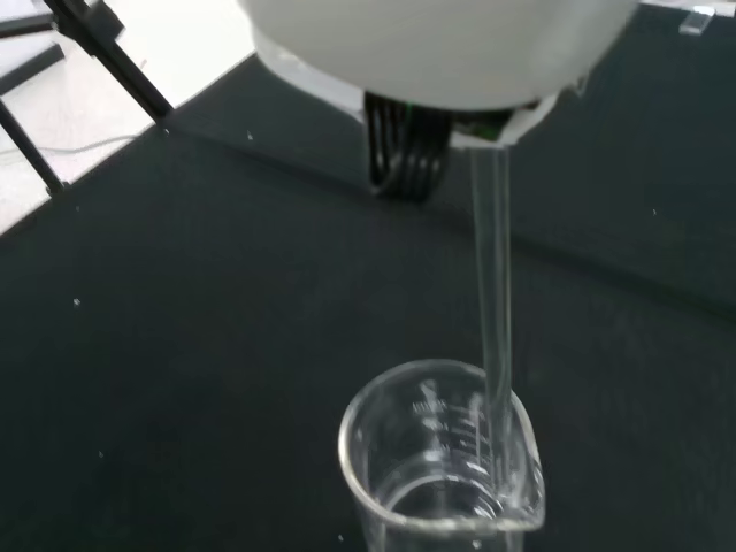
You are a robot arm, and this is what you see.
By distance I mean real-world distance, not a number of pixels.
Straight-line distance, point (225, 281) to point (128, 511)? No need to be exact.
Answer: 15 centimeters
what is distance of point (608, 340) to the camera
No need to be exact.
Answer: 38 centimeters
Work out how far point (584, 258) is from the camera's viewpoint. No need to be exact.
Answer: 43 centimeters
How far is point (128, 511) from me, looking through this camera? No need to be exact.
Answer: 35 centimeters
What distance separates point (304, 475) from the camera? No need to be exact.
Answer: 35 centimeters
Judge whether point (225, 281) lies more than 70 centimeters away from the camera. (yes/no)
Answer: no
